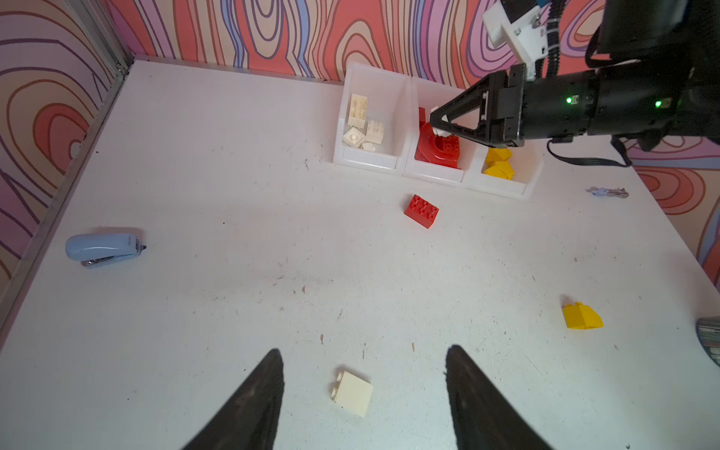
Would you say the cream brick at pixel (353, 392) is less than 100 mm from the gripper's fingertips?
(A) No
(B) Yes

(A) No

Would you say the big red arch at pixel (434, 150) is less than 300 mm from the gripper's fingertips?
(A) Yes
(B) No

(B) No

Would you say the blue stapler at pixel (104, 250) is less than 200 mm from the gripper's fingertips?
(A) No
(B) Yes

(A) No

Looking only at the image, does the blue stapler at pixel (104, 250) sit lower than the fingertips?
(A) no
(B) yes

(A) no

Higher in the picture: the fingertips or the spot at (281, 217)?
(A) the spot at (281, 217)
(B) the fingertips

(A) the spot at (281, 217)

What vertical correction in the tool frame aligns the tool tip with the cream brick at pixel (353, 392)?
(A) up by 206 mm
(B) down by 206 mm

(B) down by 206 mm

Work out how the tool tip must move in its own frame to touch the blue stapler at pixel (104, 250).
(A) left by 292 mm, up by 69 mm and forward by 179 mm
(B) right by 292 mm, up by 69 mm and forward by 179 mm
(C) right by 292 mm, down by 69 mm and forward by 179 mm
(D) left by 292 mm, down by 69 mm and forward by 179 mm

(D) left by 292 mm, down by 69 mm and forward by 179 mm

